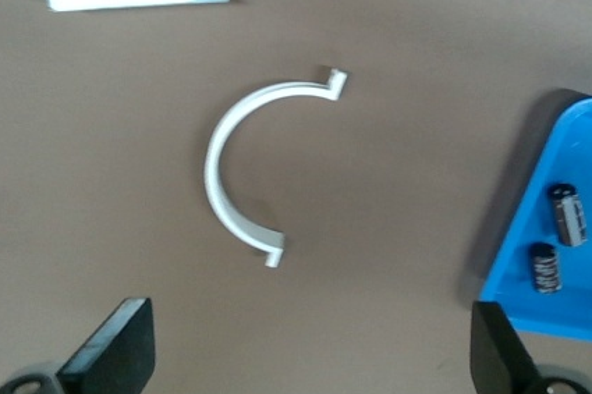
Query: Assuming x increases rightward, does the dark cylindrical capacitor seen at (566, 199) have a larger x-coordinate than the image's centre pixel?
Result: yes
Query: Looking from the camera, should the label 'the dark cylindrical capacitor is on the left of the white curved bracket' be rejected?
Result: yes
